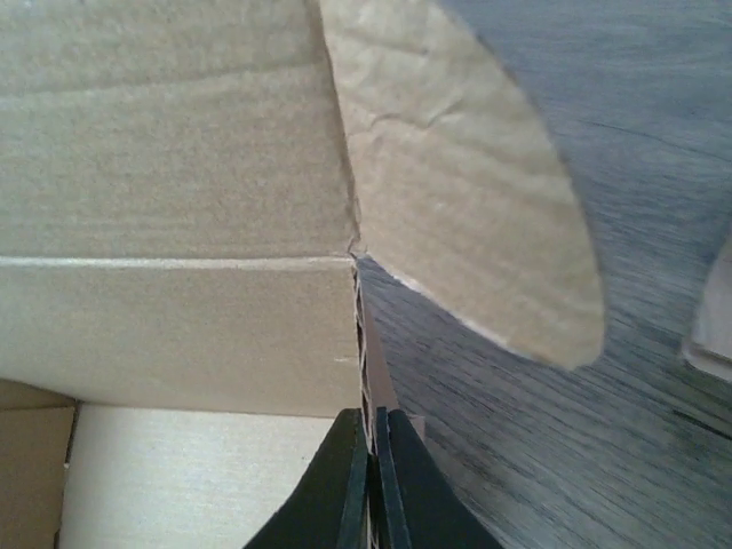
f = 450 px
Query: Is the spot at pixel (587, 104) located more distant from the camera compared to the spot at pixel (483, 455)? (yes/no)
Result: yes
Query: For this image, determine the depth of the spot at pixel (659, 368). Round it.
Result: Roughly 0.19 m.
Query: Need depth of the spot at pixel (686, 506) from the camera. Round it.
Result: Roughly 0.16 m.
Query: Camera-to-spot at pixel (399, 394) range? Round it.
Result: I'd estimate 0.23 m.
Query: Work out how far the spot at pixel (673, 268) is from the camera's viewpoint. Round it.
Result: The depth is 0.21 m.
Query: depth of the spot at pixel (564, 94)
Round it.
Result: Around 0.29 m.
